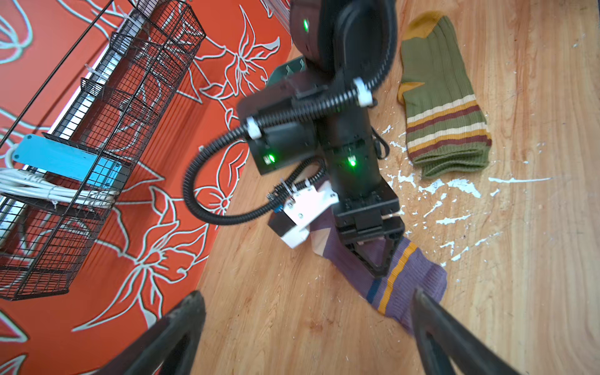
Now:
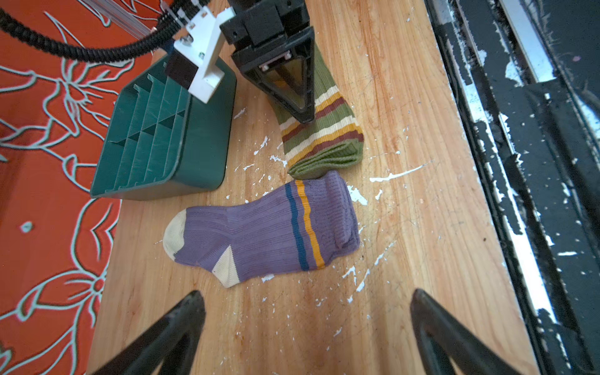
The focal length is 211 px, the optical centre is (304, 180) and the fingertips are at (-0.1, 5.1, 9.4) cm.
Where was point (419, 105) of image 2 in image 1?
[563, 125]
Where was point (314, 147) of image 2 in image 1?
[438, 141]
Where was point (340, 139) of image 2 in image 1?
[467, 140]
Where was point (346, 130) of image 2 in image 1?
[474, 133]
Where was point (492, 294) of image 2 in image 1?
[595, 295]
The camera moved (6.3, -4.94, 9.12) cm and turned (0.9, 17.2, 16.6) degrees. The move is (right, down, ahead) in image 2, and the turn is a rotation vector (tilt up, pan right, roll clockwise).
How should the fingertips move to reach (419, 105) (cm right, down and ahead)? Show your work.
In image 1: (563, 125)
Lens distortion: small, but non-square pixels can throw off triangulation
Depth ≈ 21.5 cm
Right of the camera ≈ 11.7 cm
Down from the camera ≈ -7.2 cm
Offset = (right, down, depth) − fingertips = (11.7, -7.2, 21.5) − (-0.1, 5.1, 9.4) = (11.8, -12.3, 12.1) cm
Would closing now pinch that exact spot? no
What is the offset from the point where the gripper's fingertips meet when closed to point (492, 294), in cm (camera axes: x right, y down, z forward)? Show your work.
In image 1: (595, 295)
Lens distortion: small
Corrected for the turn = (595, 295) rotated by (-0.9, -17.2, -16.6) degrees = (477, 210)
Parallax in y = 210 − 294 = -84 px
Pixels from centre = 210 − 180 = 30 px
Depth = (focal length × move down − pixels from centre × move ahead) / parallax = (211 × (-4.94) − 30 × 9.12) / (-84) = (-1042.34 − 273.6) / (-84) = -1315.94 / (-84) = 15.7 cm
Right of the camera ≈ 14.0 cm
Down from the camera ≈ 8.0 cm
Offset = (right, down, depth) − fingertips = (14.0, 8.0, 15.7) − (-0.1, 5.1, 9.4) = (14.1, 2.9, 6.3) cm
Would closing now pinch that exact spot? no
